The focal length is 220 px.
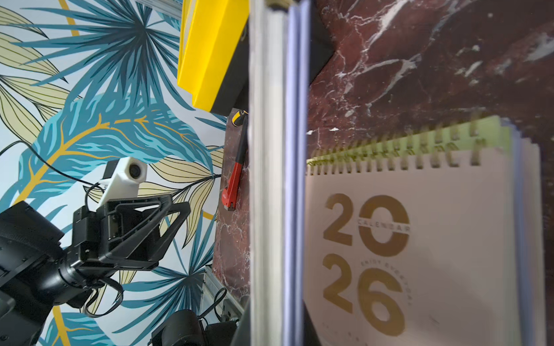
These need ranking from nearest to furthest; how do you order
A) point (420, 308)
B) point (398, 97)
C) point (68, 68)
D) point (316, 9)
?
point (420, 308) → point (398, 97) → point (316, 9) → point (68, 68)

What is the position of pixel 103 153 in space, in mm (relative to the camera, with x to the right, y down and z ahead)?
(-461, -48, 589)

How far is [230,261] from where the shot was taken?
1.764ft

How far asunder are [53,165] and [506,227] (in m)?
0.78

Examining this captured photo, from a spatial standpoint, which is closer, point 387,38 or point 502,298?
point 502,298

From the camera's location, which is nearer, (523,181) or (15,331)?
(523,181)

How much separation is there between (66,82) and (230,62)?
0.56m

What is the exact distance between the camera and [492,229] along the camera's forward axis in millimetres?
101

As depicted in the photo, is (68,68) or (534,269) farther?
(68,68)

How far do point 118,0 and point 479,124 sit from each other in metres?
0.87

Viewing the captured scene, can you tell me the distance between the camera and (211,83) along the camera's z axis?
0.29m

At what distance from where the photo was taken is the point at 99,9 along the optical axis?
1.991 feet

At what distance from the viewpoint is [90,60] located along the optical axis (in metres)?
0.59

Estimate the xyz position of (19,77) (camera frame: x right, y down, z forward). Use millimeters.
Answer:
(-603, -208, 516)

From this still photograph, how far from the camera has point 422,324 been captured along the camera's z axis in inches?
4.68

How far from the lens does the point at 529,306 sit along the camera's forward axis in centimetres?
11.6

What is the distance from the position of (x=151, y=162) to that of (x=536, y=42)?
73.2 centimetres

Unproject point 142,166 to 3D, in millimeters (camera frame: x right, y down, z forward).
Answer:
(-200, -9, 329)

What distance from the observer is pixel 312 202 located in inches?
7.98

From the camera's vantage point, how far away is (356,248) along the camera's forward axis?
0.16 metres

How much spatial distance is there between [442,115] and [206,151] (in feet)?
2.15

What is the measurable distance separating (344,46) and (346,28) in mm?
22

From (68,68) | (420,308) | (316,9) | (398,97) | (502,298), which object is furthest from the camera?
(68,68)
